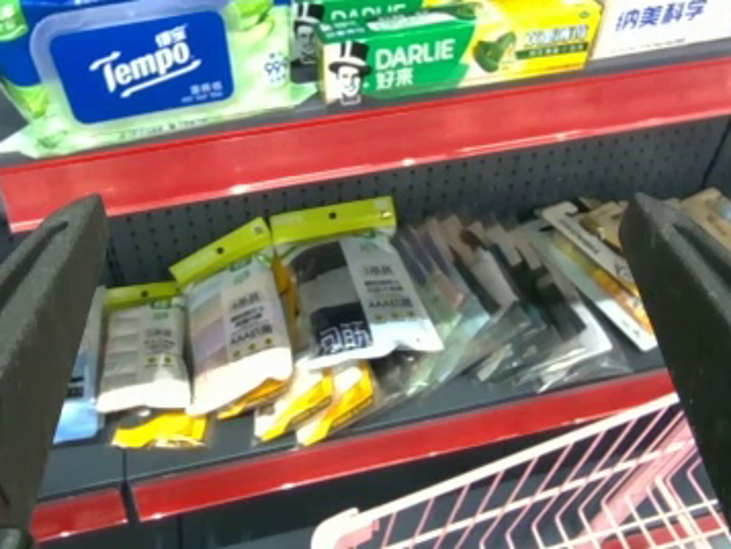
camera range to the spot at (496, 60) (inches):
17
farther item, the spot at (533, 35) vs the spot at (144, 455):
spot at (144, 455)
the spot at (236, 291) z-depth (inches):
30
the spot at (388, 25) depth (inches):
16
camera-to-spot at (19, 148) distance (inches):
15
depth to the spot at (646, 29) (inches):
18
